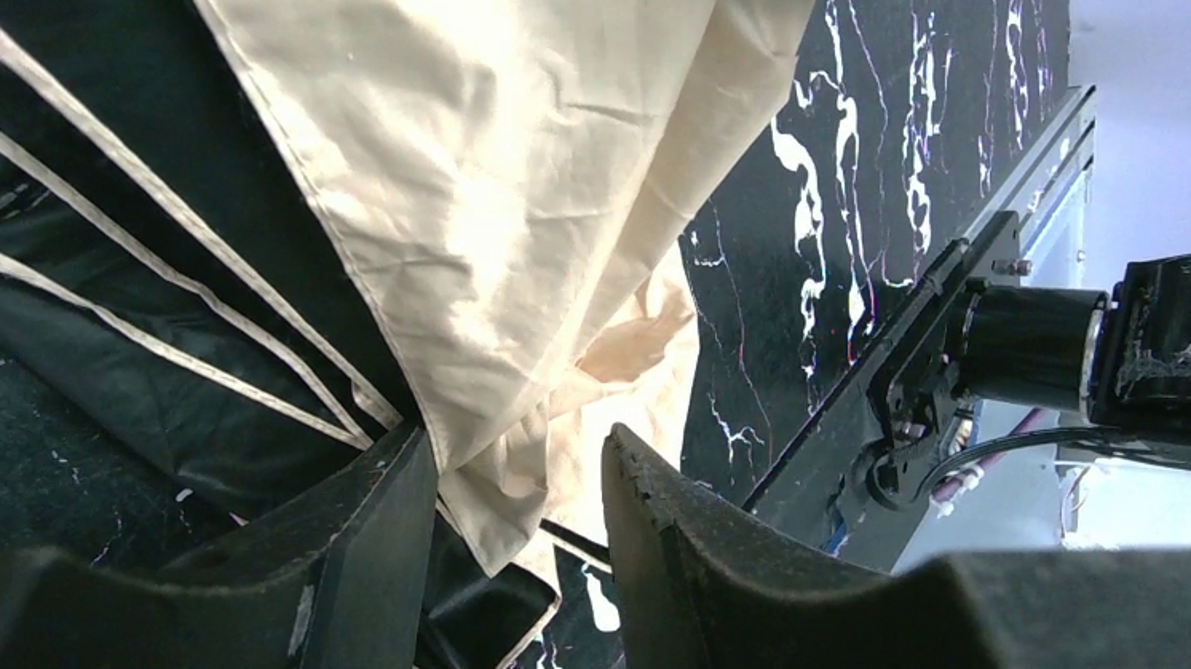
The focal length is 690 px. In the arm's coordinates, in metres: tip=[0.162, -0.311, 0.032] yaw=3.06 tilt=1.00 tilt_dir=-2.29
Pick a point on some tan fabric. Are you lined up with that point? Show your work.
Tan fabric: at (516, 109)
Going straight down, the gripper lands at: (514, 436)
Gap right in the picture ≈ -0.010 m
Gap up in the picture ≈ 0.065 m
Picture right, in the arm's axes = (cos(yaw), sin(yaw)) = (cos(3.06), sin(3.06)) = (-0.997, 0.082)
Picture up, in the arm's axes = (-sin(yaw), cos(yaw)) = (-0.082, -0.997)
Move = gap right × picture right + gap up × picture up = -0.010 × (-0.997, 0.082) + 0.065 × (-0.082, -0.997) = (0.005, -0.066) m
Goal = tip + move = (0.162, -0.311) + (0.005, -0.066) = (0.167, -0.377) m
Distance to move = √(0.005² + (-0.066)²) = 0.066 m
Lined up (within 0.02 m)? 0.066 ≥ 0.02, so no
